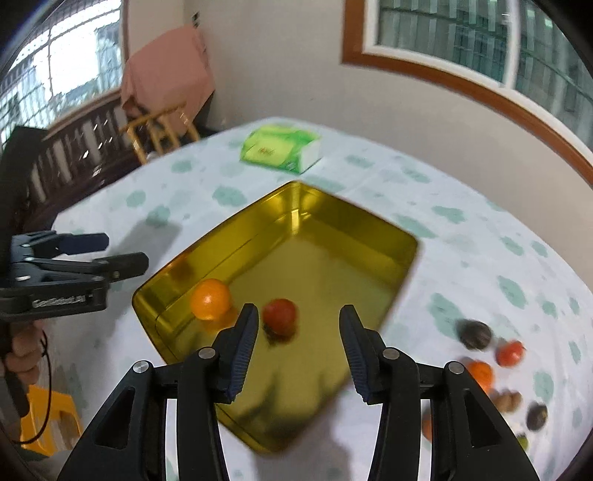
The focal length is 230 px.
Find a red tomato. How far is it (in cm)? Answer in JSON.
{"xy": [278, 314], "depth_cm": 18.2}
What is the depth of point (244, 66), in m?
1.260
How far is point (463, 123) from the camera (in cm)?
60.5
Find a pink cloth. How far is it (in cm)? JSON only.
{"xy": [165, 76], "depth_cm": 130.2}
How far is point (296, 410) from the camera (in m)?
0.150
